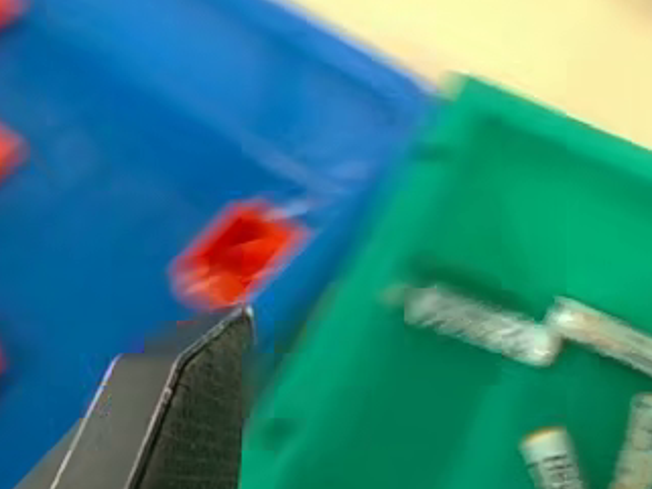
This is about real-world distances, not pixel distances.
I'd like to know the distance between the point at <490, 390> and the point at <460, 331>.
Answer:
0.021m
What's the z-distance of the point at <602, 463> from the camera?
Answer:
0.239m
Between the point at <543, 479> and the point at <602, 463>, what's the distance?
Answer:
0.021m
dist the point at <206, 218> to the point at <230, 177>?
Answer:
0.017m
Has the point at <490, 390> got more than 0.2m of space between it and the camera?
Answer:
yes
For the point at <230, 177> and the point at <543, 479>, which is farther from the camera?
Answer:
the point at <230, 177>
